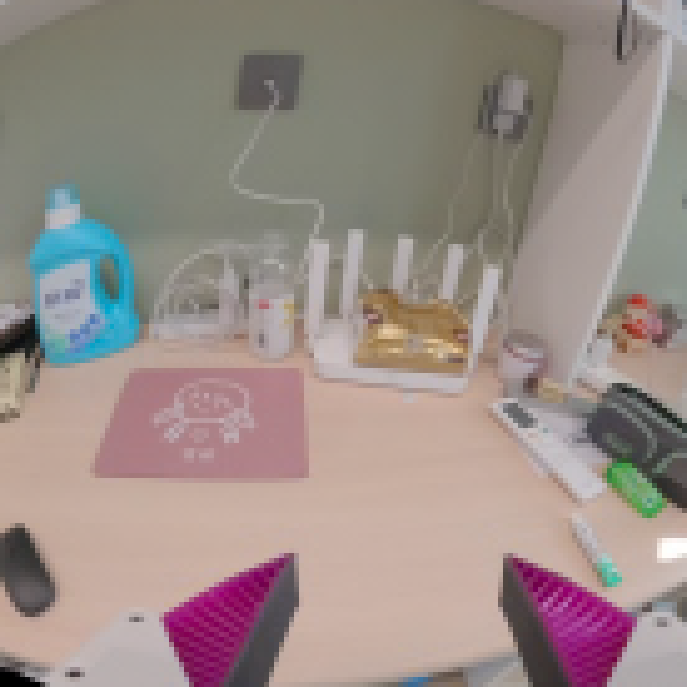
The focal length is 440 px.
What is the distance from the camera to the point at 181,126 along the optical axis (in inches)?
22.83

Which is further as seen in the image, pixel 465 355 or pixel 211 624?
pixel 465 355

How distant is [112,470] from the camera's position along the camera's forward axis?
43.5cm

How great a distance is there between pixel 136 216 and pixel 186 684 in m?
0.709

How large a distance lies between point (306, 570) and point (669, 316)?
0.992m

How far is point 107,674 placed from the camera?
0.211 feet

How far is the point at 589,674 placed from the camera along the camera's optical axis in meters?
0.065

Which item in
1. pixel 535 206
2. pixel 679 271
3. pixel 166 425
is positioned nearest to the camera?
pixel 166 425

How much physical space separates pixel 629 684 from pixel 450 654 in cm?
30.1

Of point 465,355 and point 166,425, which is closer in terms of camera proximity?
point 166,425

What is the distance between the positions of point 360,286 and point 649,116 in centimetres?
53.8

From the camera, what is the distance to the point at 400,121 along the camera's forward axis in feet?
2.041

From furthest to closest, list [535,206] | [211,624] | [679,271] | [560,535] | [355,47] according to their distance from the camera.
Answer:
1. [679,271]
2. [535,206]
3. [355,47]
4. [560,535]
5. [211,624]

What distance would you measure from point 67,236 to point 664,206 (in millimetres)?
1121

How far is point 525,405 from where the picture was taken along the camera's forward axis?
23.04 inches

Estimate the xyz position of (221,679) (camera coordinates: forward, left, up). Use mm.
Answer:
(74, 31, -74)

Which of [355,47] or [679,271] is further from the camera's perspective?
[679,271]

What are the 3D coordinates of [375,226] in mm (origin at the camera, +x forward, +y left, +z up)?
(709, -50, 196)

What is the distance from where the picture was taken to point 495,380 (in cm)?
66.0

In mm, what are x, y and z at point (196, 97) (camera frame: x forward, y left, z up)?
(559, 234, 383)

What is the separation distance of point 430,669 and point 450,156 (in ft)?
2.300

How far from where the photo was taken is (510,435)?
54.7 centimetres

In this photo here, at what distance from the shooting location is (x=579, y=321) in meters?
0.579
